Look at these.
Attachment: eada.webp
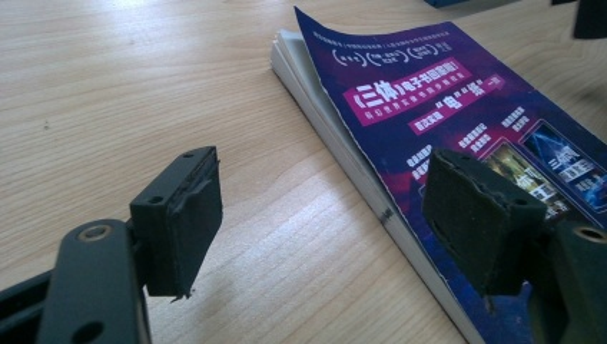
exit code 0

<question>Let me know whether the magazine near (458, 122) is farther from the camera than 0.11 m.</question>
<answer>Yes</answer>
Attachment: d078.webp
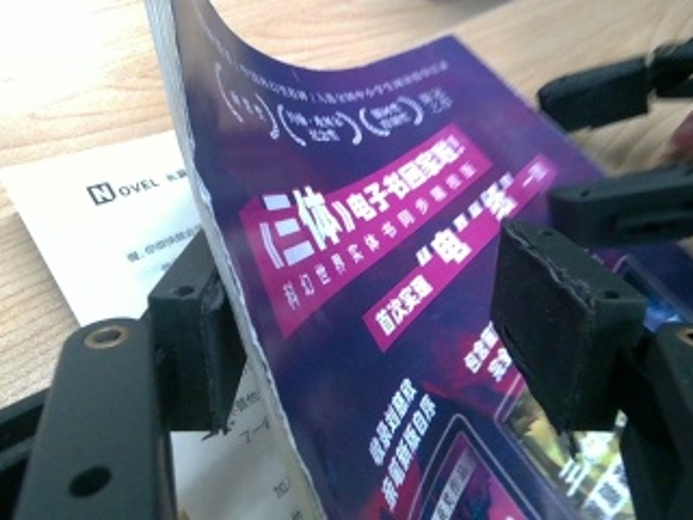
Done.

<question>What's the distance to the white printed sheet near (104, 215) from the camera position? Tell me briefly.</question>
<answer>It's 0.138 m away.</answer>
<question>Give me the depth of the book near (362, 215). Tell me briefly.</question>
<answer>The camera is 0.147 m from the book near (362, 215).</answer>
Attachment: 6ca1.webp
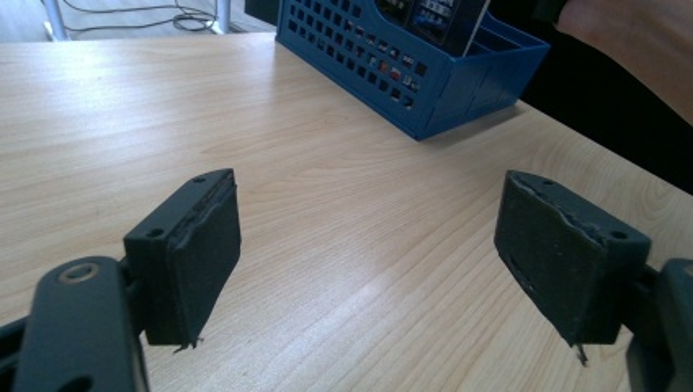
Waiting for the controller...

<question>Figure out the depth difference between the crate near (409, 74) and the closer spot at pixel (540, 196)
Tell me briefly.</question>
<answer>Around 0.265 m deeper.</answer>
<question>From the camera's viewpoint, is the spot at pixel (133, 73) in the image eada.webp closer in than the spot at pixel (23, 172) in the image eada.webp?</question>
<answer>No</answer>
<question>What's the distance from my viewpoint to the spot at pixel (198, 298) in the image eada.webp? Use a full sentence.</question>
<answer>The spot at pixel (198, 298) in the image eada.webp sits about 0.124 m away.</answer>
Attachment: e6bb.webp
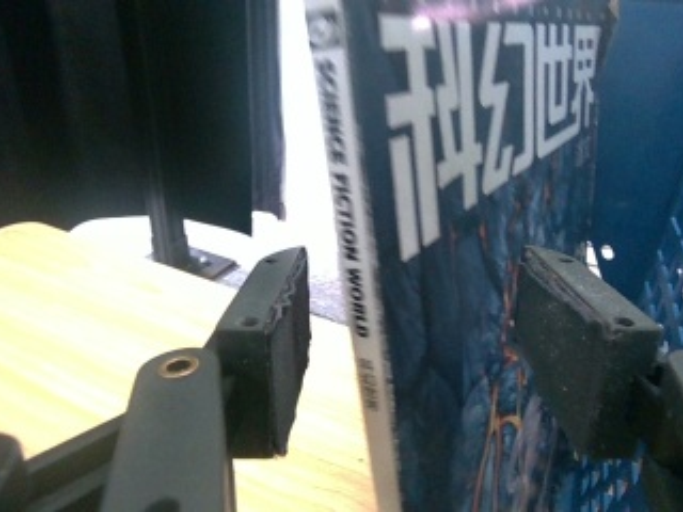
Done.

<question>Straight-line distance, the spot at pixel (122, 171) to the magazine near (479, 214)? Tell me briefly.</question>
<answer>About 1.568 m, straight-line.</answer>
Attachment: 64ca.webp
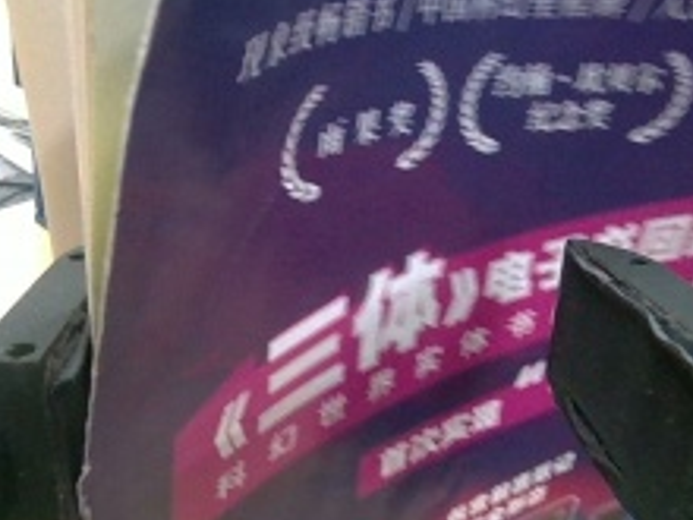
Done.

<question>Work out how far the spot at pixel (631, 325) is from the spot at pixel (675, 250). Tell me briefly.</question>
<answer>I'd say 0.039 m.</answer>
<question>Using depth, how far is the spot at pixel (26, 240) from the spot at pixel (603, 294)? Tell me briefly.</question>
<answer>~0.424 m</answer>
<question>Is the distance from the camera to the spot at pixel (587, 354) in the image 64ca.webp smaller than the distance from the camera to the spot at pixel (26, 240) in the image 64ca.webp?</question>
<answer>Yes</answer>
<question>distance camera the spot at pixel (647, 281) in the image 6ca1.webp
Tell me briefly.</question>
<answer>Depth: 0.070 m.</answer>
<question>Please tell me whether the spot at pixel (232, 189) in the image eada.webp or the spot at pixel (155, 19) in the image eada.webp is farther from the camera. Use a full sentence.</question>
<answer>The spot at pixel (155, 19) in the image eada.webp is further.</answer>
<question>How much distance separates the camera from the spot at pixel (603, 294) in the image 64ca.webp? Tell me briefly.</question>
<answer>Looks like 0.093 m.</answer>
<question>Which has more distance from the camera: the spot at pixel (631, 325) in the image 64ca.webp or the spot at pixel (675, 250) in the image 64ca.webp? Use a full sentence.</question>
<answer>It would be the spot at pixel (675, 250) in the image 64ca.webp.</answer>
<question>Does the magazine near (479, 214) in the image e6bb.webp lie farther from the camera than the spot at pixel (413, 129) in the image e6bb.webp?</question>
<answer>Yes</answer>
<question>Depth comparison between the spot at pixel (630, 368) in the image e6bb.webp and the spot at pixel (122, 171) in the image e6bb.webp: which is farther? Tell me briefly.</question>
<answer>Probably the spot at pixel (122, 171) in the image e6bb.webp.</answer>
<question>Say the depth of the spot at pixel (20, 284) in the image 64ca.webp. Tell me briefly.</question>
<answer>Roughly 0.397 m.</answer>
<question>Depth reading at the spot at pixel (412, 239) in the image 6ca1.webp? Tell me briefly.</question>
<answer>Close to 0.261 m.</answer>
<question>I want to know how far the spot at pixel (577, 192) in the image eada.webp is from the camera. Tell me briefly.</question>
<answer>Around 0.182 m.</answer>
